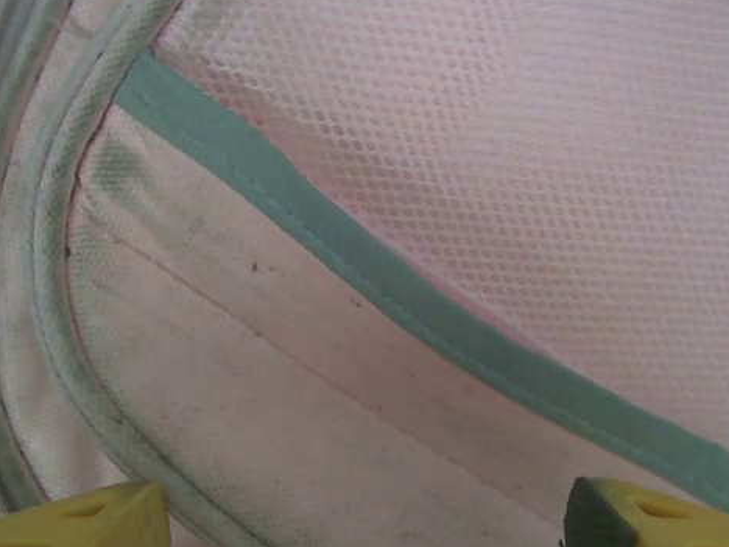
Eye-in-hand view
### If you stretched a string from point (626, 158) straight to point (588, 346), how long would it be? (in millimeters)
~35 mm

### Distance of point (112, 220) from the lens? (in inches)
~4.2 in

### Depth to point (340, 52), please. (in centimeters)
~10.3 cm

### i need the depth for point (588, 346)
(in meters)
~0.113 m

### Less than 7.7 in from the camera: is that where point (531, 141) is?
yes

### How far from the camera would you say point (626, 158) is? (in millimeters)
~110 mm

